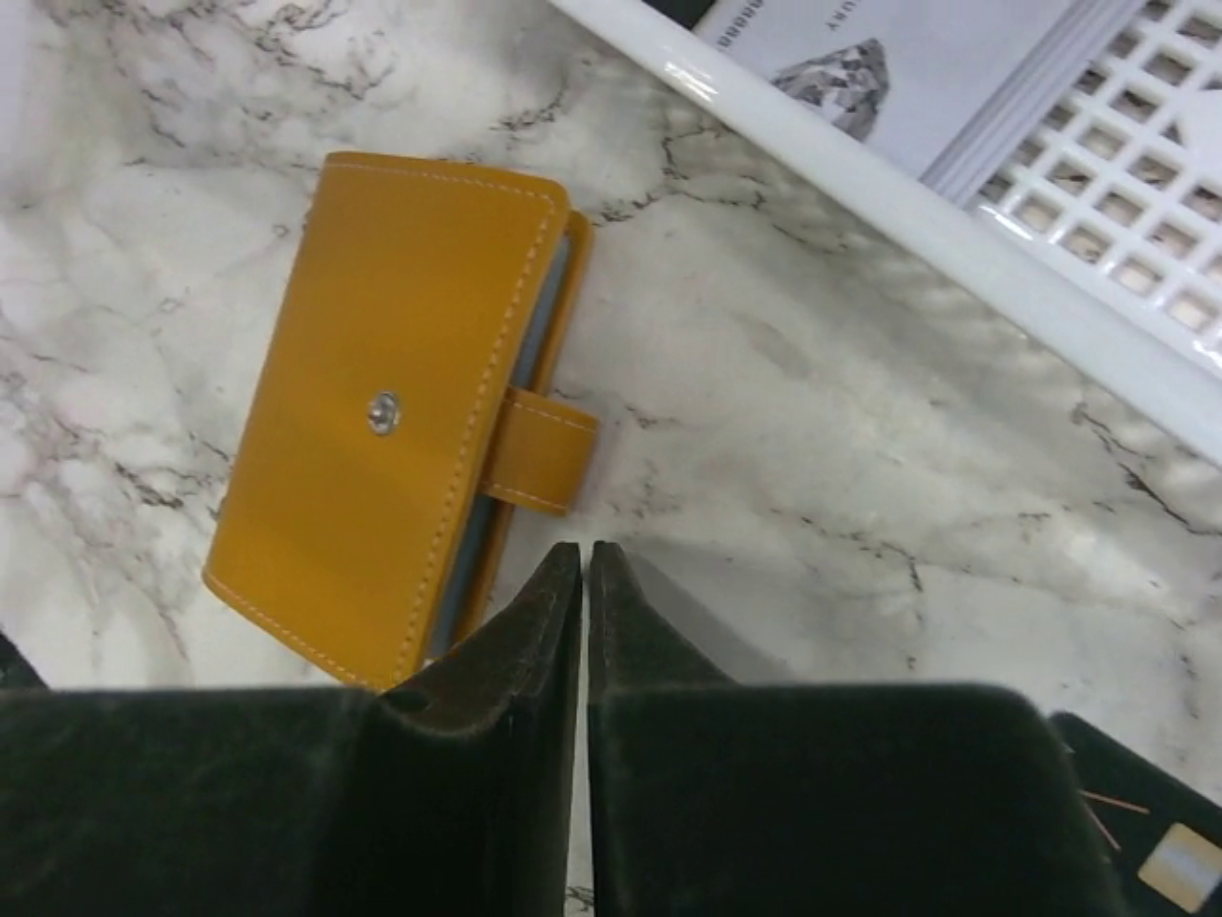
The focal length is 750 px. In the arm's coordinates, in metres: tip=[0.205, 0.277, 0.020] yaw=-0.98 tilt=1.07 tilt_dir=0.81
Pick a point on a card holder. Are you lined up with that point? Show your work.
Card holder: at (405, 425)
Going straight down, the gripper lands at: (601, 562)
Offset right in the image ≈ -0.030 m
Offset up in the image ≈ 0.027 m
Image right, in the arm's axes = (cos(yaw), sin(yaw)) = (cos(-0.98), sin(-0.98)) = (0.557, -0.830)
Image up, in the arm's axes = (-sin(yaw), cos(yaw)) = (0.830, 0.557)
Move = offset right × image right + offset up × image up = -0.030 × (0.557, -0.830) + 0.027 × (0.830, 0.557) = (0.006, 0.040) m
New position = tip + move = (0.205, 0.277) + (0.006, 0.040) = (0.211, 0.317) m
Length of the move = √(0.006² + 0.040²) = 0.040 m
Lined up (within 0.02 m)? 0.040 ≥ 0.02, so no
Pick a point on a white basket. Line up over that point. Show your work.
White basket: at (1100, 262)
Going straight down, the gripper lands at: (601, 562)
Offset right in the image ≈ 0.094 m
Offset up in the image ≈ 0.048 m
Image right, in the arm's axes = (cos(yaw), sin(yaw)) = (cos(-0.98), sin(-0.98)) = (0.557, -0.830)
Image up, in the arm's axes = (-sin(yaw), cos(yaw)) = (0.830, 0.557)
Move = offset right × image right + offset up × image up = 0.094 × (0.557, -0.830) + 0.048 × (0.830, 0.557) = (0.092, -0.051) m
New position = tip + move = (0.205, 0.277) + (0.092, -0.051) = (0.297, 0.226) m
Length of the move = √(0.092² + (-0.051)²) = 0.105 m
Lined up already (within 0.02 m)? 0.105 ≥ 0.02, so no
